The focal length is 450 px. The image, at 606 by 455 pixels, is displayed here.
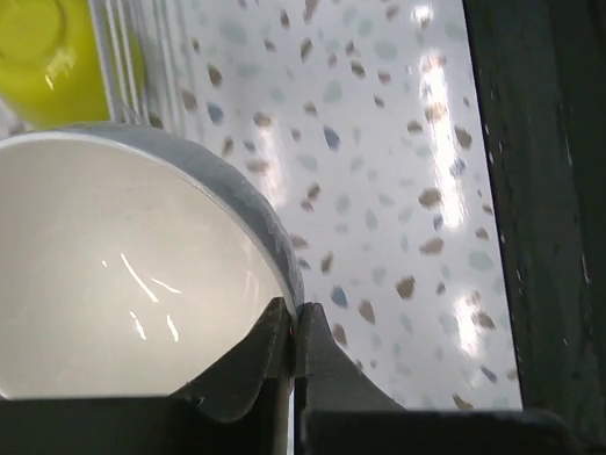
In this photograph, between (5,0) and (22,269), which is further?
(5,0)

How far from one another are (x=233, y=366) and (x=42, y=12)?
332 mm

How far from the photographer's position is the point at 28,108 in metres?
0.333

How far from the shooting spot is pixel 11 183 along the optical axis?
0.140 meters

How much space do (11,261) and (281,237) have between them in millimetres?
95

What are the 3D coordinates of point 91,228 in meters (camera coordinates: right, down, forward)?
(-0.075, 0.000, 0.163)

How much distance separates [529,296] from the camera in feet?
1.187

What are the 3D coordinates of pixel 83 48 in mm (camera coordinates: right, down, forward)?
(-153, -125, 321)

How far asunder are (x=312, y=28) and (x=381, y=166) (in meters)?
0.130

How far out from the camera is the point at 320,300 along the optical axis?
386 mm

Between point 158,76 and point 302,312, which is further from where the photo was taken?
point 158,76

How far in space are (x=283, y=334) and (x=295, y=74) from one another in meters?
0.315

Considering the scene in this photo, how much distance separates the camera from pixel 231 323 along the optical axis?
0.557ft

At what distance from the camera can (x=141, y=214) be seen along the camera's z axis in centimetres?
16.0

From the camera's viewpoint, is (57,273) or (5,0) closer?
(57,273)

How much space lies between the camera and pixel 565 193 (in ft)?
1.164

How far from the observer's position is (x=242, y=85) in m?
0.391

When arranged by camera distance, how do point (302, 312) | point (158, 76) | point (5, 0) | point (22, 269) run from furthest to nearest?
point (158, 76), point (5, 0), point (22, 269), point (302, 312)

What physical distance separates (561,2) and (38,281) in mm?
407

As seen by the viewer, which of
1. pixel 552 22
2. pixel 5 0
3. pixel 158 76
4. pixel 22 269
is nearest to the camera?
pixel 22 269

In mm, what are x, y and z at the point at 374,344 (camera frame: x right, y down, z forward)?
(61, 99, 381)

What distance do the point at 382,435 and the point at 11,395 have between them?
0.169 m

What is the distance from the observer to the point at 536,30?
1.165ft
